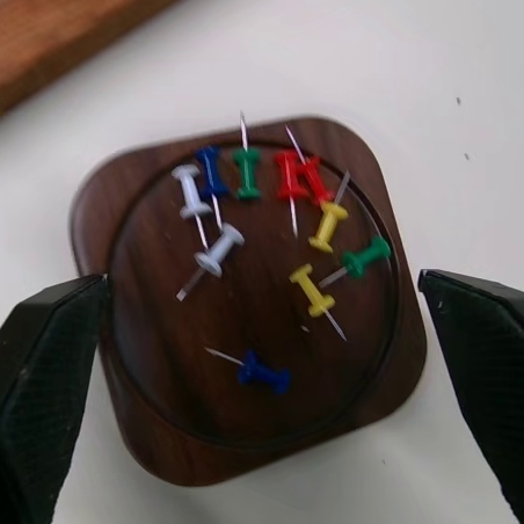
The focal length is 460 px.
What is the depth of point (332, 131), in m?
0.14
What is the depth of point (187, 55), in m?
0.14
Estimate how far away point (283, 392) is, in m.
0.13
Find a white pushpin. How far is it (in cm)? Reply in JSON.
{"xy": [186, 173], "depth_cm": 12.9}
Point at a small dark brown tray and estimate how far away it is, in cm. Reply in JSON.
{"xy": [196, 428], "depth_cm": 12.2}
